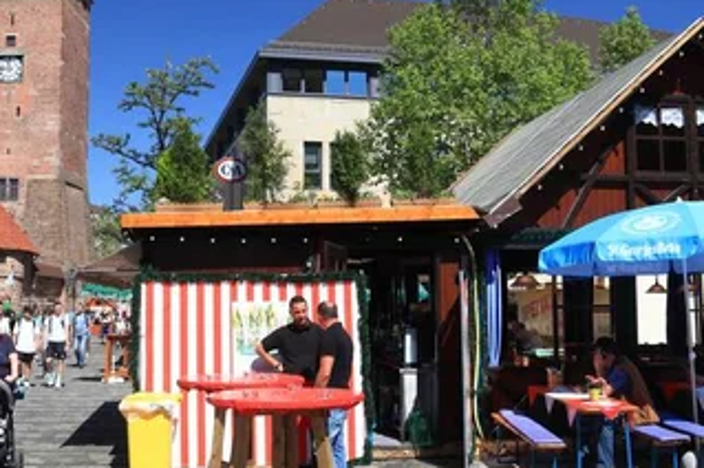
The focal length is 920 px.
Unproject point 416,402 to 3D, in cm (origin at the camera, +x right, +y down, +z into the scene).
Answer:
(74, 197, 1085)

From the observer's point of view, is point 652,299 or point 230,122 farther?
point 230,122

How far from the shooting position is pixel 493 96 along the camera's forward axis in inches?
1158

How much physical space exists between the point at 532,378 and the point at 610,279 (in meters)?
2.09

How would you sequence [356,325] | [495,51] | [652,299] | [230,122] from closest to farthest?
1. [356,325]
2. [652,299]
3. [495,51]
4. [230,122]

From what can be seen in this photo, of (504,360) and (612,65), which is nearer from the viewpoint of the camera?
(504,360)

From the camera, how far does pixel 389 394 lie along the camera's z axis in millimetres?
11921

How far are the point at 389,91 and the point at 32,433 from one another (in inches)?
890

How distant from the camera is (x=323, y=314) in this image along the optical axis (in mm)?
7883

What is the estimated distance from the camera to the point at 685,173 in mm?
12567

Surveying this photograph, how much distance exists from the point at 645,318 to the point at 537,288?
2.60m

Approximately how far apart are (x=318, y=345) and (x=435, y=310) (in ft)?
11.0

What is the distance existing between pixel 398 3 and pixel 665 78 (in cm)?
3853

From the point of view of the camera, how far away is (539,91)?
28.7 metres

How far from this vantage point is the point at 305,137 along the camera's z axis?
43.8m

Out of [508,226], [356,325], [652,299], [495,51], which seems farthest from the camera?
[495,51]

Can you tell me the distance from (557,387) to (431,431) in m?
1.51

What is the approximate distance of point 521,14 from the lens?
1281 inches

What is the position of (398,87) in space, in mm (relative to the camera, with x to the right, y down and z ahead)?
(1585, -5084, 31713)

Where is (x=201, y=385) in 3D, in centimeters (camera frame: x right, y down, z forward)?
(-124, 124, 750)

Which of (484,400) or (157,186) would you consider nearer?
(484,400)

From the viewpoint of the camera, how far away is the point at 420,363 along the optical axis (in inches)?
439

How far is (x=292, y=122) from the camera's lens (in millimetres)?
43603
